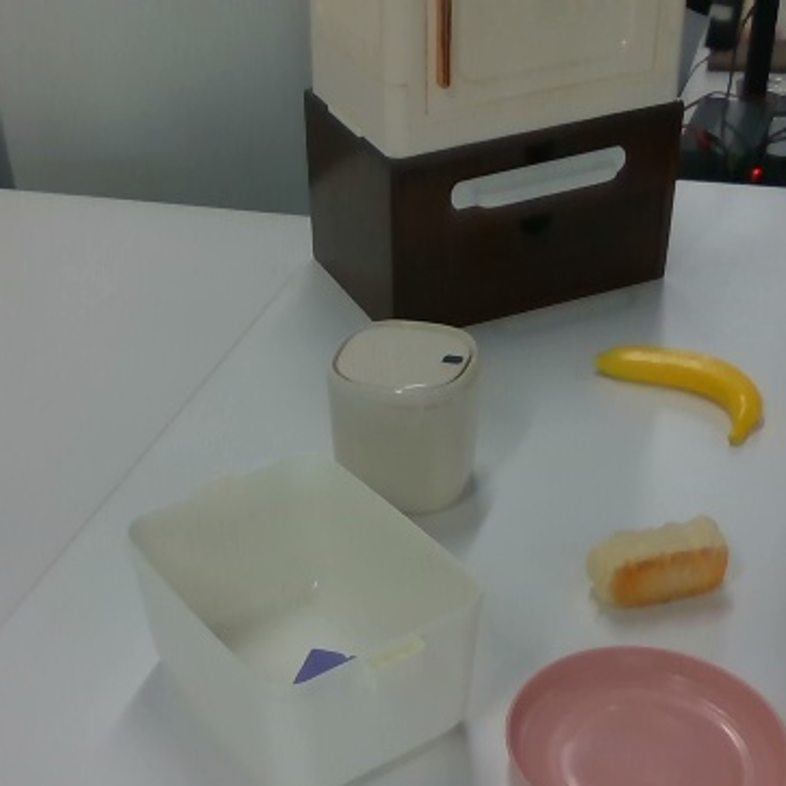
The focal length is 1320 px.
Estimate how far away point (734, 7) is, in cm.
102.9
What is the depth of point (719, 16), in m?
1.034
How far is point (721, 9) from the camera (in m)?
1.029
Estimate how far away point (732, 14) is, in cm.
103.3
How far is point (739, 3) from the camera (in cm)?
102.1
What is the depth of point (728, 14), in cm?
102.8
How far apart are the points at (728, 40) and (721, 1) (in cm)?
3.4
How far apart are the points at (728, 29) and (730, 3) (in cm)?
2.4
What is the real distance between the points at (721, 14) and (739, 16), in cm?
1.7
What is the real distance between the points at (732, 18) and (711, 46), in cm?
2.7
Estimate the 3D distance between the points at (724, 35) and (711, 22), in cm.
1.4
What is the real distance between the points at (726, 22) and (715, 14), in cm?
1.1
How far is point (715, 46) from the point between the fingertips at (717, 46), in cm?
0.7
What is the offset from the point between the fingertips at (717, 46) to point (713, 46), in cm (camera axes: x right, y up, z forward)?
-0.5, -0.2, -0.5
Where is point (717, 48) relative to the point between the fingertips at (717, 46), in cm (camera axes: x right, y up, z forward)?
-0.2, -0.4, -0.6
